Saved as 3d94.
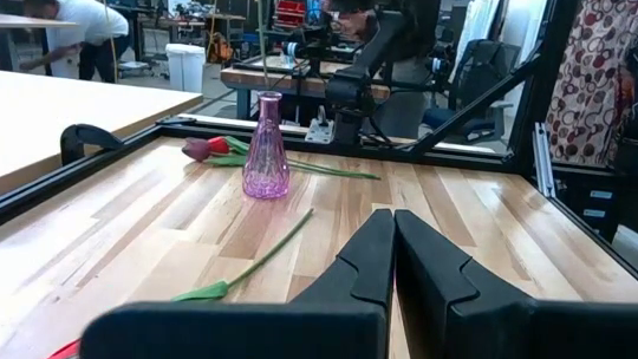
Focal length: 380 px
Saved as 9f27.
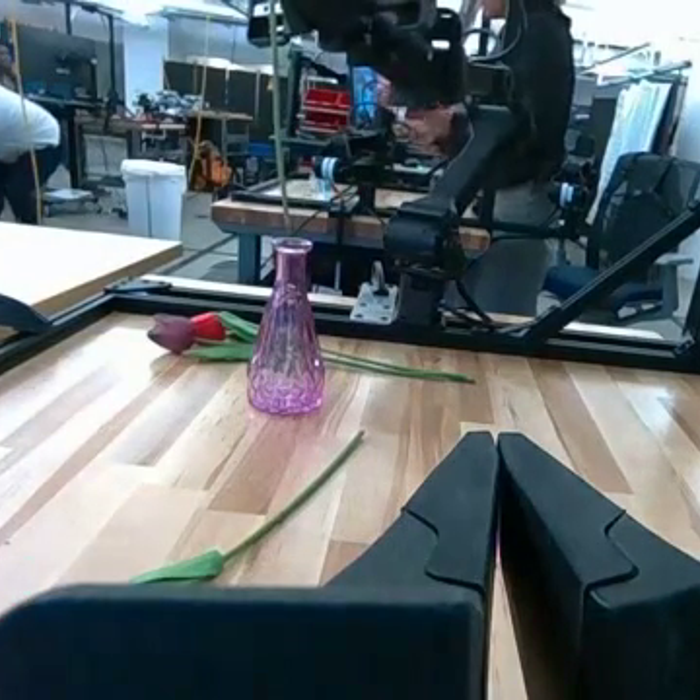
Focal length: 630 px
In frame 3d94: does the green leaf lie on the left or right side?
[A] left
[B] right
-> A
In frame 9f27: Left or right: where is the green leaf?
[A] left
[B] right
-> A
